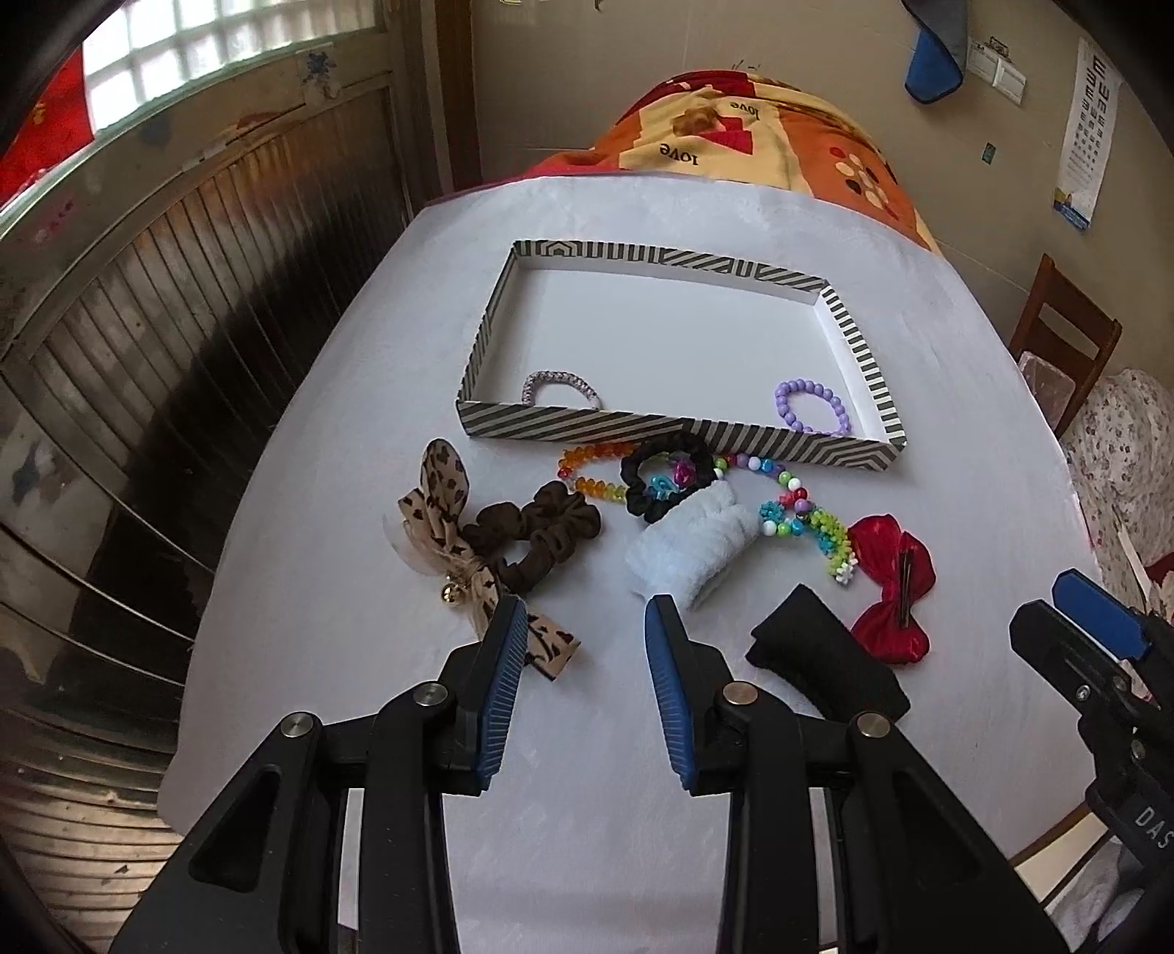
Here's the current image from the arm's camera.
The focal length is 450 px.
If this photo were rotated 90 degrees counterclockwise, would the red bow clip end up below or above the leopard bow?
above
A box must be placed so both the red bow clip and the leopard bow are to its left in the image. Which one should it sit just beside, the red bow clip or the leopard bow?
the red bow clip
